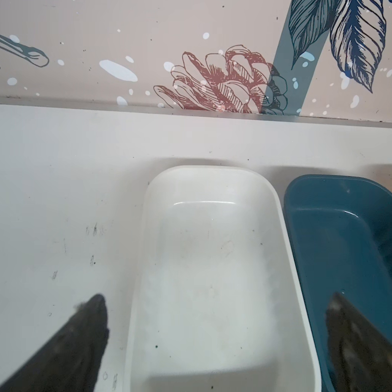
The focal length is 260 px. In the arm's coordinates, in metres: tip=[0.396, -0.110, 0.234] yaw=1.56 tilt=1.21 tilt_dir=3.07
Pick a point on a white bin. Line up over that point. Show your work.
White bin: pixel (207, 173)
Where the gripper would land: (183, 367)
Gap right in the picture ≈ 0.015 m
Gap up in the picture ≈ 0.187 m
Picture right, in the arm's axes = (cos(yaw), sin(yaw)) = (cos(1.56), sin(1.56)) = (0.011, 1.000)
Picture up, in the arm's axes = (-sin(yaw), cos(yaw)) = (-1.000, 0.011)
Move = gap right × picture right + gap up × picture up = 0.015 × (0.011, 1.000) + 0.187 × (-1.000, 0.011) = (-0.187, 0.017) m
Target = tip + move = (0.396, -0.110) + (-0.187, 0.017) = (0.209, -0.093) m
Length of the move = √((-0.187)² + 0.017²) = 0.188 m
Lined up to begin with (within 0.02 m)? 0.188 ≥ 0.02, so no
